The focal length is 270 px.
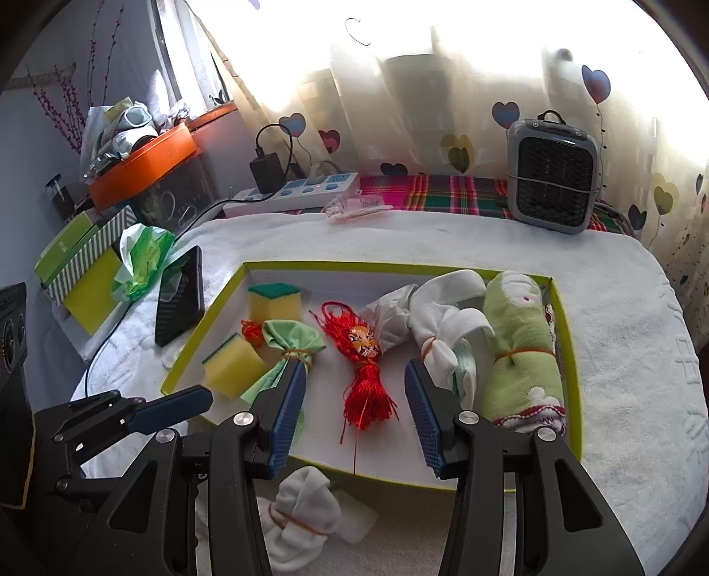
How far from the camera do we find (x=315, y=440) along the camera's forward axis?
0.157 metres

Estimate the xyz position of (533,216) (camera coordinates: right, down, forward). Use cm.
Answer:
(21.8, -9.7, 26.4)

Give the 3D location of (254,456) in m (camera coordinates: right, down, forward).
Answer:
(-0.028, 0.045, 0.065)

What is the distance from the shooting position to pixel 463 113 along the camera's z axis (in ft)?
1.048

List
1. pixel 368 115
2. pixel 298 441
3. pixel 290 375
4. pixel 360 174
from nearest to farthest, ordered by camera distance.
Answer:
1. pixel 290 375
2. pixel 298 441
3. pixel 368 115
4. pixel 360 174

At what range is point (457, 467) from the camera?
62mm

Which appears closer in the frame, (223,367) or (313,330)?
(223,367)

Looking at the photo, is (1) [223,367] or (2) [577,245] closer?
(1) [223,367]

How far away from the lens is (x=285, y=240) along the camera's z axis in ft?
1.074

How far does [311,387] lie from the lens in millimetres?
184

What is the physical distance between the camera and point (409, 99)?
0.333m

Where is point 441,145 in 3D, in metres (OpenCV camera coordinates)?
(0.147, -0.251, 0.383)

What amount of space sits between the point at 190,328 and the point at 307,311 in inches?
5.56

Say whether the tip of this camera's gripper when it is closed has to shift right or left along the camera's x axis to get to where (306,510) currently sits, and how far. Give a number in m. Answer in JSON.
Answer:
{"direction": "left", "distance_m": 0.023}

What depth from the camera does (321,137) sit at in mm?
433

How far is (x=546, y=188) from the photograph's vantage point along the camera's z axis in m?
0.235

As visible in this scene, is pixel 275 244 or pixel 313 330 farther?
pixel 275 244

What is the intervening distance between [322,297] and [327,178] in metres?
0.280

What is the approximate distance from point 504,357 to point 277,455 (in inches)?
5.00

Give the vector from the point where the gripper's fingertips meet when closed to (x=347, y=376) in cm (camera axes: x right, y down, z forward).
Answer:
(-0.5, 1.8, 5.5)

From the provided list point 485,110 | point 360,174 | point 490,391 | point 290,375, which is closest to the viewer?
point 290,375

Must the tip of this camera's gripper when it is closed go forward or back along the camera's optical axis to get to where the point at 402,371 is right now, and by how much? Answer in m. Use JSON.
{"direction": "forward", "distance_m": 0.049}

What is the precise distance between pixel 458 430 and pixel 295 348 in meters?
0.137

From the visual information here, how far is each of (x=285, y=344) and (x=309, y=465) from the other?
0.302 feet

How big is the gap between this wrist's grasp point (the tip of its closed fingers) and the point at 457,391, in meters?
0.058

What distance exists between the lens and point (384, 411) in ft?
0.477

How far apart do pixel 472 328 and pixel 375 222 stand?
22.1 cm
